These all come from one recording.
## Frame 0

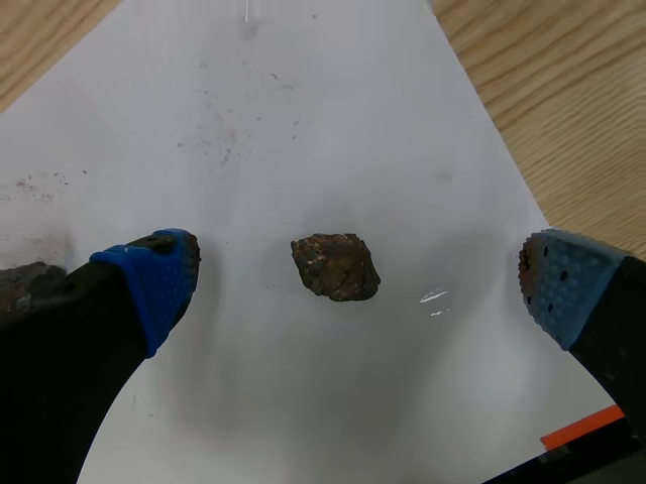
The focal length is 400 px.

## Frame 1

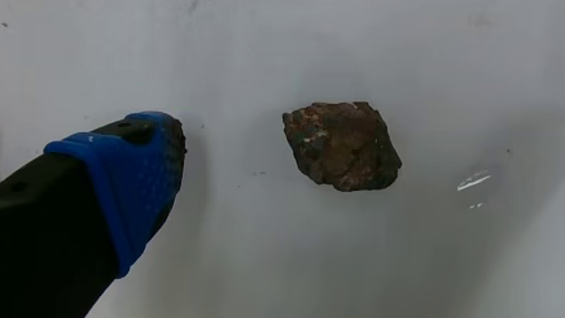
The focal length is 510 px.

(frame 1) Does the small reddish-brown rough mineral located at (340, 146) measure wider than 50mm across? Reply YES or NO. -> NO.
